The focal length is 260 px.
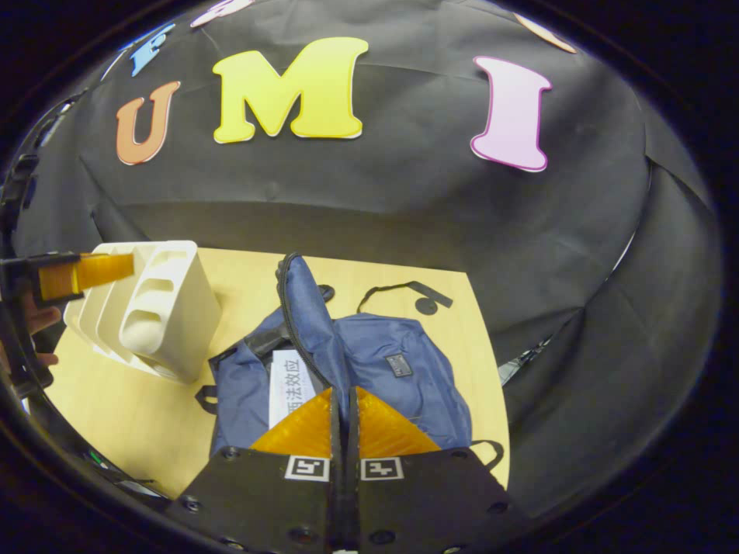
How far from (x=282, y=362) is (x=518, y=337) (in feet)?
2.619

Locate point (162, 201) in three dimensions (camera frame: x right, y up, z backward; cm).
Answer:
(-60.4, 28.4, -55.1)

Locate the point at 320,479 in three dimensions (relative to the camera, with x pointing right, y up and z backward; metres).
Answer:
(-0.013, -0.068, -0.052)

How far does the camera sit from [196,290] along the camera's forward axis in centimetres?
39.6

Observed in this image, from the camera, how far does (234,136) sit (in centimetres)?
45.2

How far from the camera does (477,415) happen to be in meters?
0.372

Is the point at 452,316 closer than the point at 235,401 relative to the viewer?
No

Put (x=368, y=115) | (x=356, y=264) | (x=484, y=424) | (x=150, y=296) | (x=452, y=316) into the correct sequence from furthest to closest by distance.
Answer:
(x=356, y=264)
(x=452, y=316)
(x=368, y=115)
(x=484, y=424)
(x=150, y=296)

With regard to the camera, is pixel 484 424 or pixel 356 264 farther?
pixel 356 264

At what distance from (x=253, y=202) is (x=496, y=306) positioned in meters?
0.752

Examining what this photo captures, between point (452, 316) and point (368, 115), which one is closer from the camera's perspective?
point (368, 115)

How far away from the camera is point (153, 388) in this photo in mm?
321

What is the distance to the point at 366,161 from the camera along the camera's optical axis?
473 millimetres

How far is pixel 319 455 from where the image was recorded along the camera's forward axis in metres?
0.069

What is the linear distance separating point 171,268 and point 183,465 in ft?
1.346

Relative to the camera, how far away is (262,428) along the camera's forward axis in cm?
29.8

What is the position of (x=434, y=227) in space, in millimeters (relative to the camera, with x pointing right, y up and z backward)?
(152, 132, -575)

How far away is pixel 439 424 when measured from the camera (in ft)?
1.001

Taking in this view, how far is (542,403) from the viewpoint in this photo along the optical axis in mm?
699

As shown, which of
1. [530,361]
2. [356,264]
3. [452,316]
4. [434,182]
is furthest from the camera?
[530,361]

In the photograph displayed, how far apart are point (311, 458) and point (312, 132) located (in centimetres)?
56.9

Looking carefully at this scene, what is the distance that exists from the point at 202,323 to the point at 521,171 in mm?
729

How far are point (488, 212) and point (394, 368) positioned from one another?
1.395 ft
